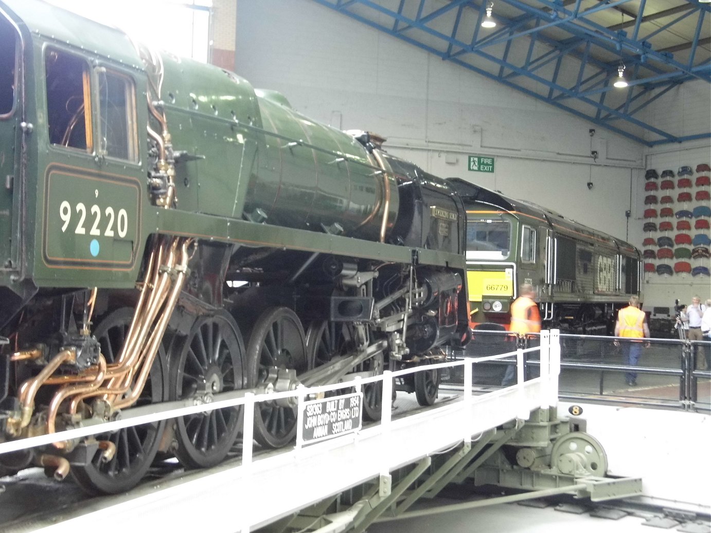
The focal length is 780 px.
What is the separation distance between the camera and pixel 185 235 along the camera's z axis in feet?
16.2

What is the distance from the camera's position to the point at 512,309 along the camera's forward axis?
12266mm

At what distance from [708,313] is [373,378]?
11333 mm

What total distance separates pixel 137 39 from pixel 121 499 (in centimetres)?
291

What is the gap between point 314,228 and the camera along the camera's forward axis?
7113mm

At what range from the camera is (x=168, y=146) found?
4.94 metres

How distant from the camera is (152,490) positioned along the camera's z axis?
507 cm

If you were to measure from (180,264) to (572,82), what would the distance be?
22.8 metres

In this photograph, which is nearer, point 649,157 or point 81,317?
point 81,317

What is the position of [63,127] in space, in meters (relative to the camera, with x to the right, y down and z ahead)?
(-1.66, -0.79, 4.43)

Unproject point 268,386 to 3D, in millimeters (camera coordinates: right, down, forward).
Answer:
(-703, 967, 6293)

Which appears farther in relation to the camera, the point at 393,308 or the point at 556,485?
the point at 556,485

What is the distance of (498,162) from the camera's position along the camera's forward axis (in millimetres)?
24812

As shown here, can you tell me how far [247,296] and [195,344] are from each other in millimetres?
1408

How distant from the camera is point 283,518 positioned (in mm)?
5945

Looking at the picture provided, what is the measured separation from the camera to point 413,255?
27.4 feet

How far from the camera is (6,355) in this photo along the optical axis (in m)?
4.08

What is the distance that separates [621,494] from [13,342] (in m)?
9.70

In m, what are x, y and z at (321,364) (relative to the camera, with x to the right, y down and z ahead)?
(-0.34, 0.98, 7.81)

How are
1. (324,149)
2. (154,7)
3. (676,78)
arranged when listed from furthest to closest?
(676,78), (154,7), (324,149)

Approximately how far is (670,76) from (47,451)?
21.7 metres

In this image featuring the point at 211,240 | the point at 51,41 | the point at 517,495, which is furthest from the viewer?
the point at 517,495

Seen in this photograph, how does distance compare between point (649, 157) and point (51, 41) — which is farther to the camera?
point (649, 157)
